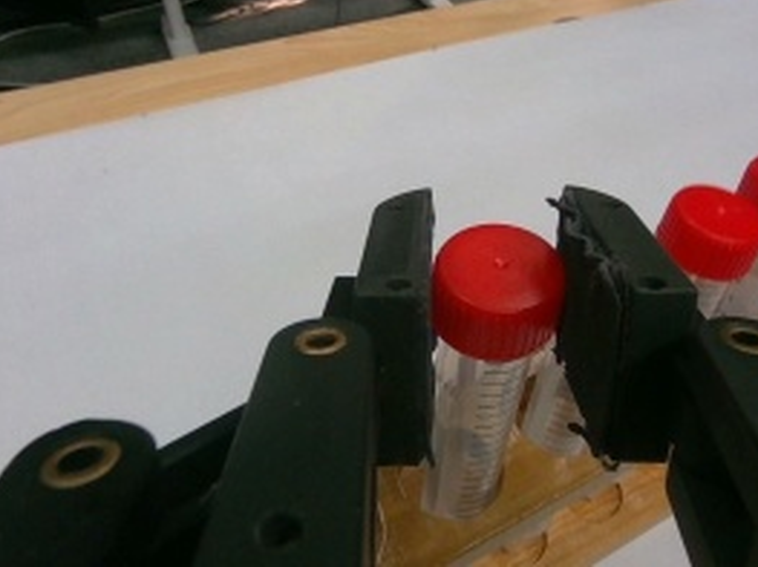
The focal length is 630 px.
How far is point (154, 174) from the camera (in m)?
0.335
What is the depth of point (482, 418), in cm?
10.1
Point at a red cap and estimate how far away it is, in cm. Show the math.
Position in the image: (710, 231)
Opposite edges: (666, 210), (756, 256)
Span in pixels = √((756 - 666)² + (256 - 210)²) = 101 px
Physical span ≈ 2.0 cm
Distance = focal length × physical span / span in pixels = 630 × 2.0 / 101 = 12.5 cm
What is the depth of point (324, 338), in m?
0.069
